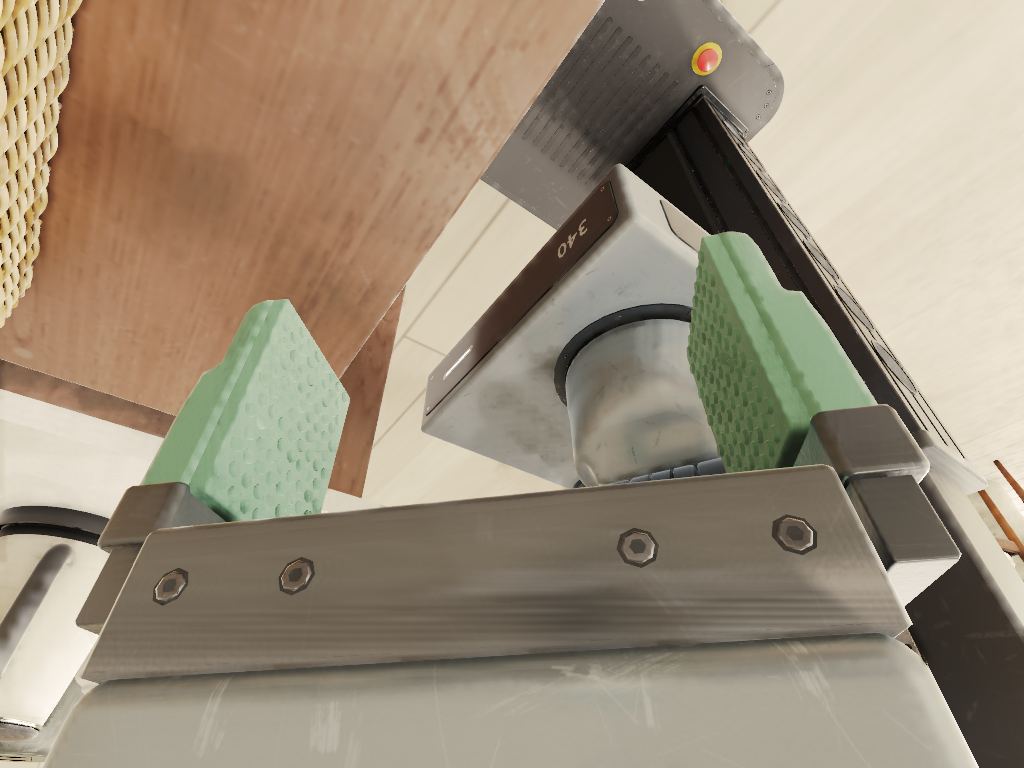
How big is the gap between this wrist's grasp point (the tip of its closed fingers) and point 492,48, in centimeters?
20.6

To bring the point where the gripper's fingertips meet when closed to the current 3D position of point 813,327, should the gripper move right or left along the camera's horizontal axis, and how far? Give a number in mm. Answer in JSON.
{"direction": "right", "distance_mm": 54}

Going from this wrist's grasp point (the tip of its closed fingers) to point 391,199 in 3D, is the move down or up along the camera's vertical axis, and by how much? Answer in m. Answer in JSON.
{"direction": "up", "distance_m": 0.103}

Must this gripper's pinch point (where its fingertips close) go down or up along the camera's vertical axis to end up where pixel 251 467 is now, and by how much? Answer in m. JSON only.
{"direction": "down", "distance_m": 0.030}

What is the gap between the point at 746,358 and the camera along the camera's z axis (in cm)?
9.2

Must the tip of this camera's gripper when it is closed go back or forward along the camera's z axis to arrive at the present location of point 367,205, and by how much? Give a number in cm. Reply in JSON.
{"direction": "forward", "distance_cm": 19.8}

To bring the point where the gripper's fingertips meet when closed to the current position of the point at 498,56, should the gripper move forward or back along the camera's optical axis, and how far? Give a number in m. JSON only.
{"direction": "forward", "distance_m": 0.135}

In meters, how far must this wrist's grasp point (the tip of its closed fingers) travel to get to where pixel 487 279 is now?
1.392

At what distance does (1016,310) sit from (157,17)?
7.185 feet

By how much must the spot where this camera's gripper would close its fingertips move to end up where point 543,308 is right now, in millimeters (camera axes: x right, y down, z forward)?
(28, -45, 272)

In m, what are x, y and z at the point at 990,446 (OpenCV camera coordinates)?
(1.999, 0.261, 2.148)

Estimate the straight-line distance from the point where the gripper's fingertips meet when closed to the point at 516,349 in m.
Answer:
0.304

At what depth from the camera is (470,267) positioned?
145.9cm

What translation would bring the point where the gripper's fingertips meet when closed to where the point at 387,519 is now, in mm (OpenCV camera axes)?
(-14, 32, -61)

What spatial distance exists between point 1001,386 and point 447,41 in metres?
2.417

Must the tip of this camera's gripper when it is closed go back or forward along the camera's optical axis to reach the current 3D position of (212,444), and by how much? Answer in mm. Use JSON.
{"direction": "back", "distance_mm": 37}

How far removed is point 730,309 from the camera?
0.098m

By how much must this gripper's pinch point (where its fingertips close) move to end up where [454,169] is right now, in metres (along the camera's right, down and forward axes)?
(-0.032, -0.116, 0.180)

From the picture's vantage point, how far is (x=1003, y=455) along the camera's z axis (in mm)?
2199

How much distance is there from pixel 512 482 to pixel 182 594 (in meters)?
2.319
